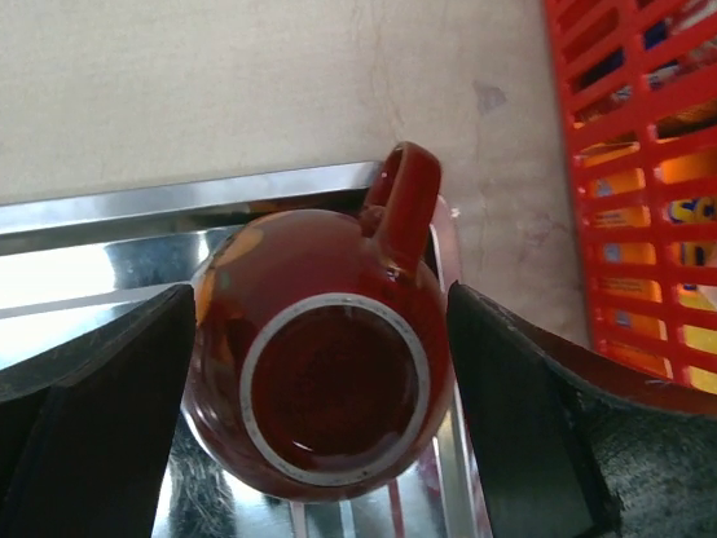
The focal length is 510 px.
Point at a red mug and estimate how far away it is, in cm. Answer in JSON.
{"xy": [319, 388], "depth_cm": 14.5}
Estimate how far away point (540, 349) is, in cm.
9.3
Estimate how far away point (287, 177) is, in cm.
22.4
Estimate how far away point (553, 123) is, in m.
0.251
